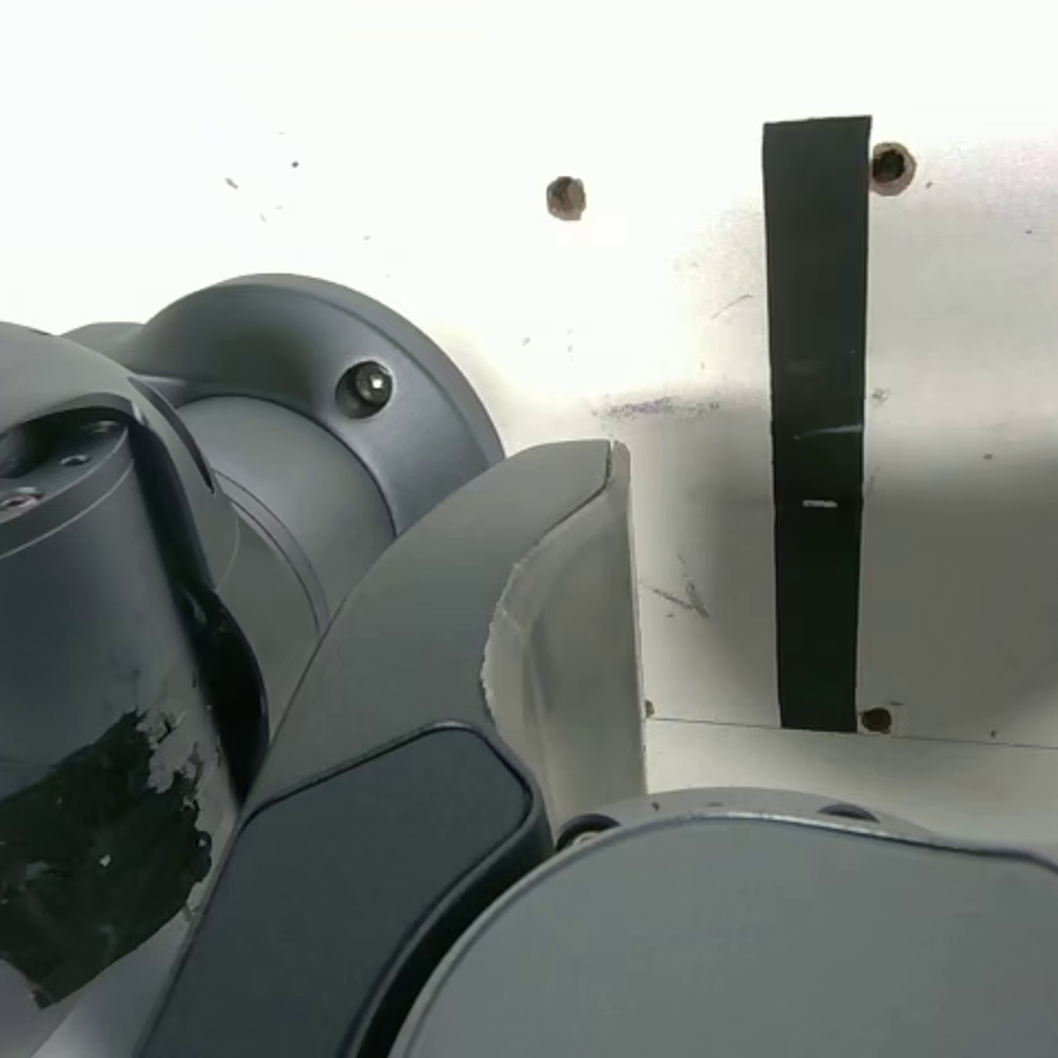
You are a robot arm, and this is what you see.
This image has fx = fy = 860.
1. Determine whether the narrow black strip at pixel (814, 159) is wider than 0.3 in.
Yes.
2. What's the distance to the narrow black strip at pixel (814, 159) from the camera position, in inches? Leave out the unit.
6.5
